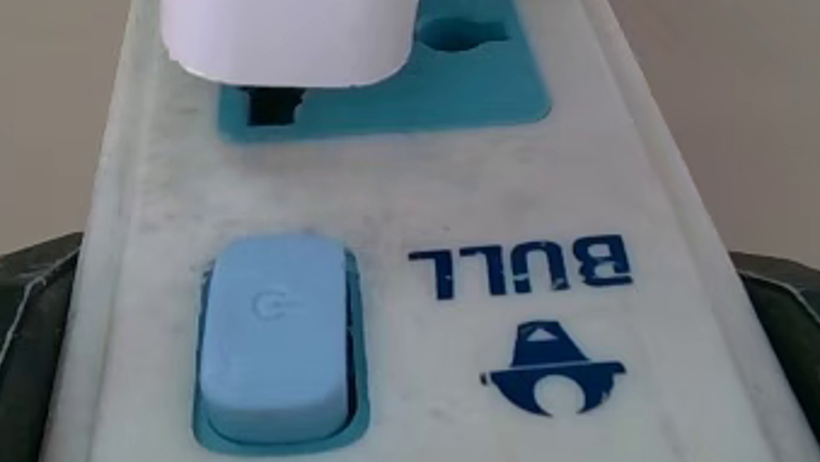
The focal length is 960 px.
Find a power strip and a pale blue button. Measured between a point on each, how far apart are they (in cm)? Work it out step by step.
Power strip: at (584, 453), depth ≈ 6.7 cm
Pale blue button: at (272, 376), depth ≈ 6.9 cm
Difference across the image ≈ 2.3 cm
Depth difference = 6.9 − 6.7 = 0.2 cm
Distance = √(difference across the image² + depth difference²) = √(2.3² + 0.2²) = 2.3 cm
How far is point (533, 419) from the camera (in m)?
0.07
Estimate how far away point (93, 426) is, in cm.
6.9
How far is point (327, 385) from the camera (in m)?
0.07
